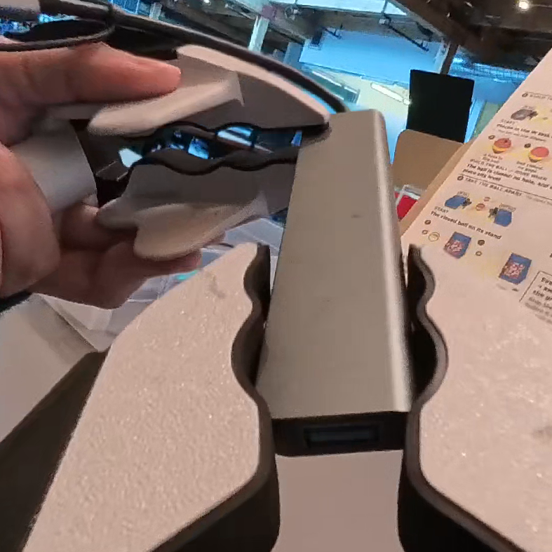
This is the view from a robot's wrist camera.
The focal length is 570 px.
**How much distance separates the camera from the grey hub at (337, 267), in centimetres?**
12.2 centimetres.

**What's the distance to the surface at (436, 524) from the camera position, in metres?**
0.069 metres.

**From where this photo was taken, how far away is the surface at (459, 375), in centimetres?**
8.6 centimetres.

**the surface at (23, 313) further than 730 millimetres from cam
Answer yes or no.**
No.

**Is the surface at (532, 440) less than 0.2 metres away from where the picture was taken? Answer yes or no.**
Yes.

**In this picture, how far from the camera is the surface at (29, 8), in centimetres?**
18.5 centimetres.

